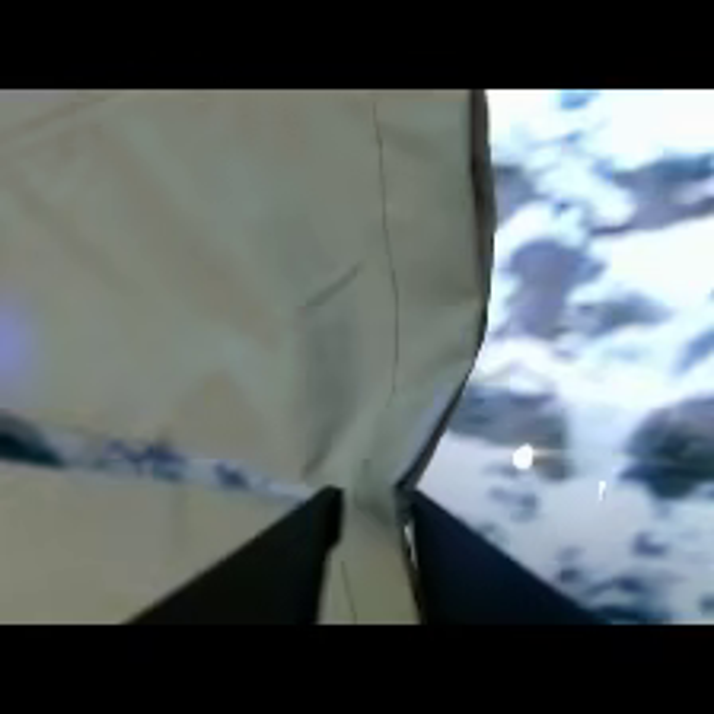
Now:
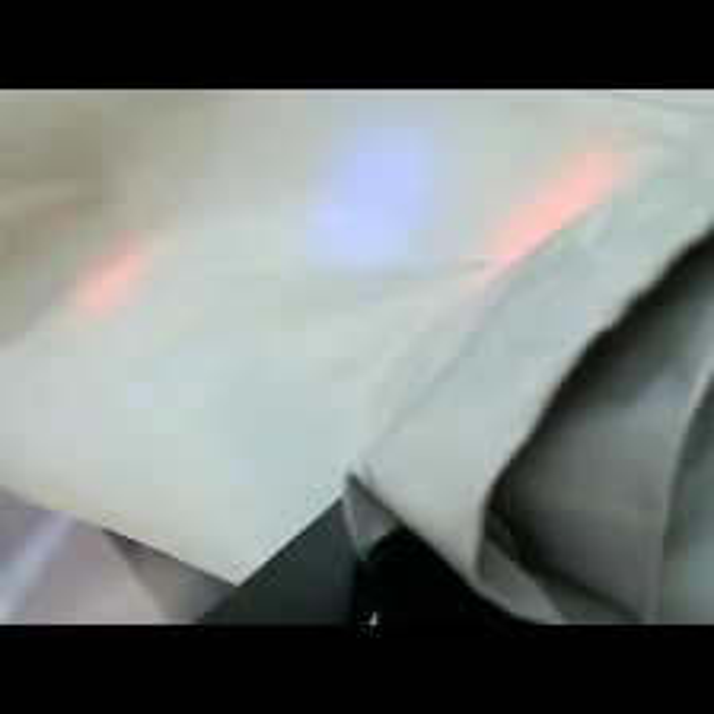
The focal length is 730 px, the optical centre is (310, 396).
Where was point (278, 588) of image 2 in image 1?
on the gripper
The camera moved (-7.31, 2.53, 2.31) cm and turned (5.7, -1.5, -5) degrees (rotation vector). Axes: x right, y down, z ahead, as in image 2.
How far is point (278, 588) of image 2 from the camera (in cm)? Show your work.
Match in image 1: it moves with the camera, so can't triangulate
Depth ≈ 11.4 cm
